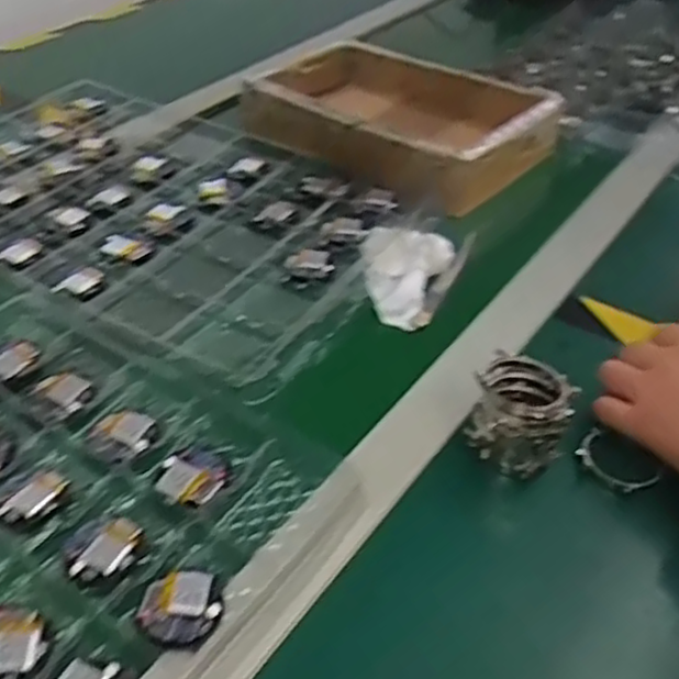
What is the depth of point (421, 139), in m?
0.77
